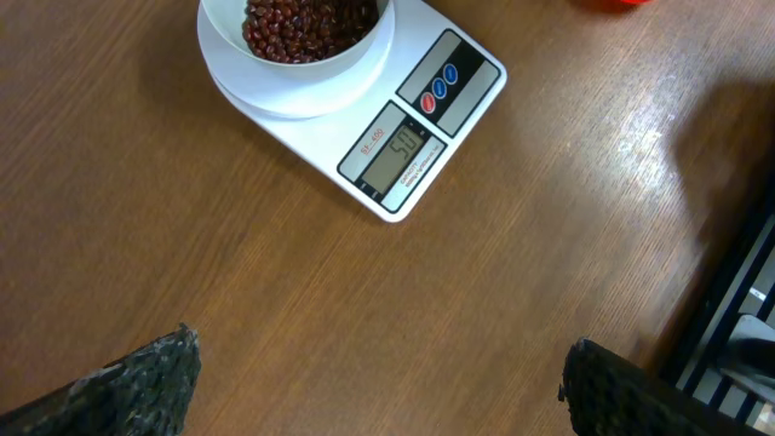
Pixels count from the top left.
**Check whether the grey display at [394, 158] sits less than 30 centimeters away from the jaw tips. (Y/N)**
Y.

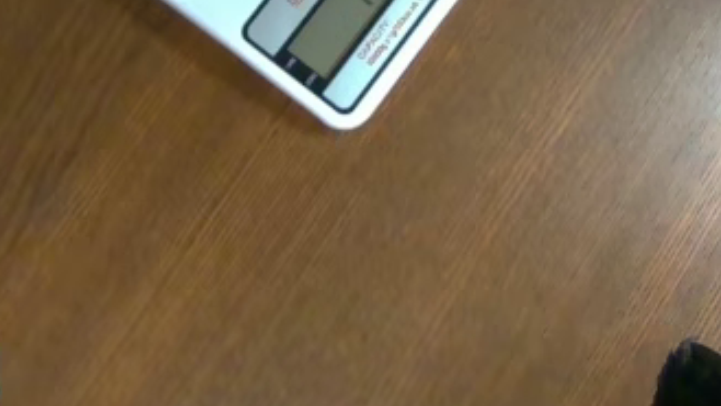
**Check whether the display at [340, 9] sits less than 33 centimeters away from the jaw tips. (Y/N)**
Y.

